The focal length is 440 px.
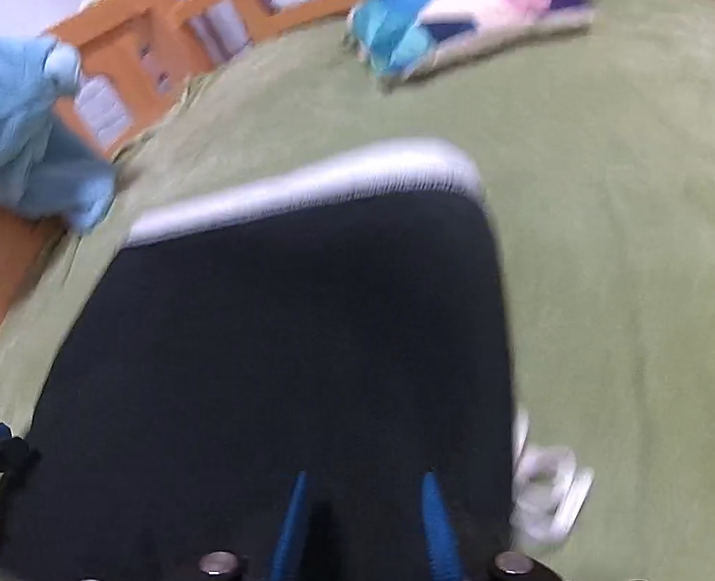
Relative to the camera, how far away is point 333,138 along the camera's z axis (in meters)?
0.47

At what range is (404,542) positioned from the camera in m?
0.12

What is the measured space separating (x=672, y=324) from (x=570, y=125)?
233 mm

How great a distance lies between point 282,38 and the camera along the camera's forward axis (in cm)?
94.9

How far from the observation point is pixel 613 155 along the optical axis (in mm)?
301

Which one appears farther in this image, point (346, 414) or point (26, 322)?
point (26, 322)

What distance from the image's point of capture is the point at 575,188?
286mm

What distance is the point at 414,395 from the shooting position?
149 millimetres

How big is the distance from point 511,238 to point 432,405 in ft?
0.54

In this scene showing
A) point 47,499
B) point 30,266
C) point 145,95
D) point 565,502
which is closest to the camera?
point 565,502

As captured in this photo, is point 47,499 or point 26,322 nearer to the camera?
point 47,499

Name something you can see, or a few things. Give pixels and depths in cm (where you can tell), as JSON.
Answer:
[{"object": "white drawstring", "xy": [552, 490], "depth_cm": 15.5}, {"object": "pants", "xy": [300, 370]}, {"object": "waistband", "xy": [314, 185]}]

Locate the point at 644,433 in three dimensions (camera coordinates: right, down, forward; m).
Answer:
(0.132, 0.059, 0.159)

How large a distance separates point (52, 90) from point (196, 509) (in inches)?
25.98

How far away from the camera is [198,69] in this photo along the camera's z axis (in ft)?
3.46

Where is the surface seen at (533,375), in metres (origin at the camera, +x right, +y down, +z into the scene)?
(0.088, 0.040, 0.201)

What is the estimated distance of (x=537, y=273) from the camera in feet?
0.80

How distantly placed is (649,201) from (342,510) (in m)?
0.28
